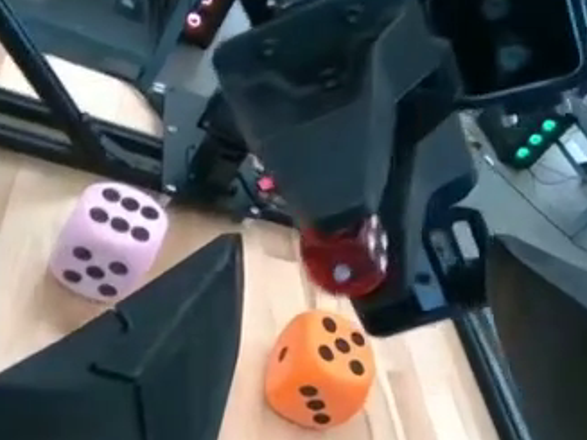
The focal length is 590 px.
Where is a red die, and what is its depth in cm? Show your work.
Position in the image: (343, 255)
Edge pixels: (306, 267), (387, 252)
Span in the image = √((387 - 306)² + (267 - 252)²) = 82 px
Real span ≈ 1.8 cm
Distance = focal length × real span / span in the image = 590 × 1.8 / 82 = 13.0 cm
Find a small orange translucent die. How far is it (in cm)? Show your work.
Position in the image: (324, 369)
Edge pixels: (300, 425), (340, 317)
Span in the image = √((340 - 300)² + (425 - 317)²) = 115 px
Real span ≈ 10.5 cm
Distance = focal length × real span / span in the image = 590 × 10.5 / 115 = 53.9 cm
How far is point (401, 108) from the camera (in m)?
0.180
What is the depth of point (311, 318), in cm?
55.0
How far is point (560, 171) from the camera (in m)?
4.151
